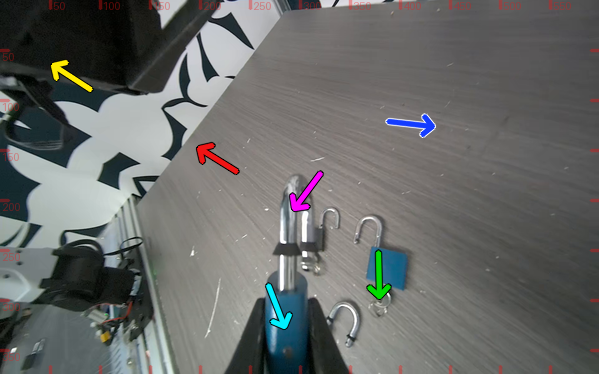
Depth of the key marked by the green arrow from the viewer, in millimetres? around 226 mm
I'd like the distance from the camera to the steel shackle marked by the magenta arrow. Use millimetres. around 78 mm
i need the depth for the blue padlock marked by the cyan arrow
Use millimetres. around 66 mm
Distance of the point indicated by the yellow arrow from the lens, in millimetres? around 98 mm
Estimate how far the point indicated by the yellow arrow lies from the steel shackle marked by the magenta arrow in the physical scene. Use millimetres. around 128 mm
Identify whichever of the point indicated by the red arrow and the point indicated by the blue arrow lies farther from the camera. the point indicated by the red arrow
